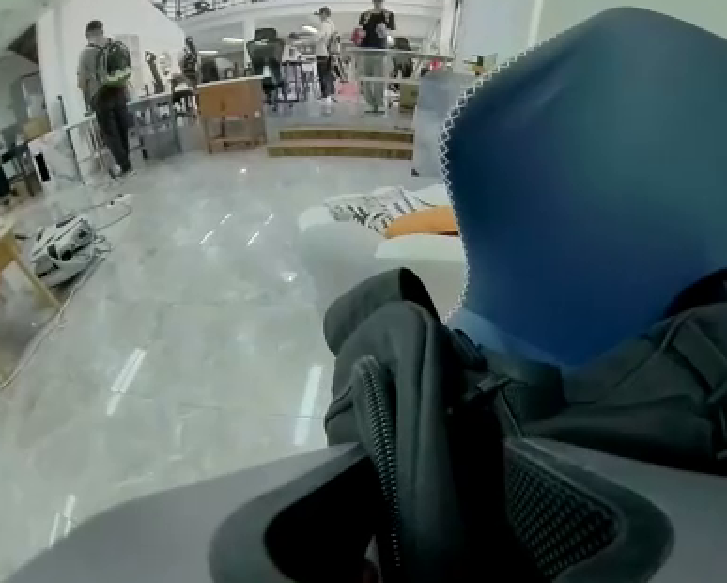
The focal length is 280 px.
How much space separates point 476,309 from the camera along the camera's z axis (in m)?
0.34

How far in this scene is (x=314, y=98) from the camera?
4.46m

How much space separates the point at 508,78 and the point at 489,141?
61 millimetres

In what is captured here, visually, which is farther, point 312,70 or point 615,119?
point 312,70

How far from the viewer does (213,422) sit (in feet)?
2.31

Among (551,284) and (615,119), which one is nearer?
(615,119)

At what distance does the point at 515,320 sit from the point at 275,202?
5.729 feet

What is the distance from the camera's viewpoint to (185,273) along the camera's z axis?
1241 millimetres

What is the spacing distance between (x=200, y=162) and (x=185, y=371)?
2743 millimetres

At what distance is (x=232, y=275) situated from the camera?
3.932 feet

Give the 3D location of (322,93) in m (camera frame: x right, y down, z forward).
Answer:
(-0.837, -3.307, 4.390)

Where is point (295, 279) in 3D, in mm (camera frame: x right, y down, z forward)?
(-267, -48, 1148)

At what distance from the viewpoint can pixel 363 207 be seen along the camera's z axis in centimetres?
108.0

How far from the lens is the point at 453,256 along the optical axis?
0.60 metres

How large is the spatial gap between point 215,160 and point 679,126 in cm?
337.4

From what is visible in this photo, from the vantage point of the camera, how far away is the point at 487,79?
0.654 ft

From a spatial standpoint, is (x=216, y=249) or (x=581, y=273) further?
(x=216, y=249)

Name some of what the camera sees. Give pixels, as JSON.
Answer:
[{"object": "bag", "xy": [417, 444]}]
